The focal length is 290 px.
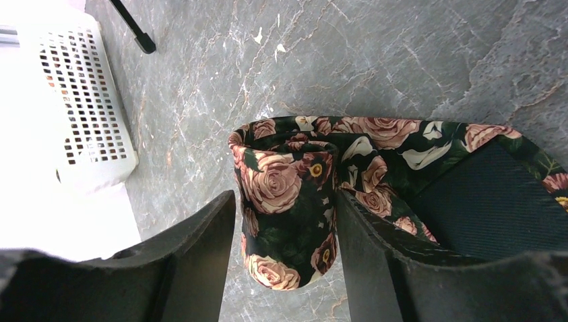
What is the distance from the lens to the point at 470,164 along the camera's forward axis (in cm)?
11.5

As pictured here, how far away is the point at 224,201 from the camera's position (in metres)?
0.12

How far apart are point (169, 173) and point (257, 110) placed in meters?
0.22

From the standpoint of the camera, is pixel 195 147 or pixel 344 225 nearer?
pixel 344 225

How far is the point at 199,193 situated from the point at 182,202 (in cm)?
5.9

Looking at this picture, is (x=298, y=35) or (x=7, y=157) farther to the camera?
(x=7, y=157)

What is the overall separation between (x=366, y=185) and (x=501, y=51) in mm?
77

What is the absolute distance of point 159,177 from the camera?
41.8 centimetres

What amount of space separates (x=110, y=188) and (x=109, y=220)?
0.13m

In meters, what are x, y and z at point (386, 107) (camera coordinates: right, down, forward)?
(0.052, -0.027, 0.145)

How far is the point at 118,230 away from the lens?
61.8cm

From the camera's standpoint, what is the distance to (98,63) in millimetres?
475

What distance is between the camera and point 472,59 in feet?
0.38

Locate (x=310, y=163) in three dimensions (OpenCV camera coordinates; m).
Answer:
(0.011, 0.001, 0.123)

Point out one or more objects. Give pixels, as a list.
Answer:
- tie (278, 177)

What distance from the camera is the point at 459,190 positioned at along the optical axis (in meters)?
0.12

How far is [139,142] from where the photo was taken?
460 millimetres

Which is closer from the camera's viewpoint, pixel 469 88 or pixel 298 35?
pixel 469 88
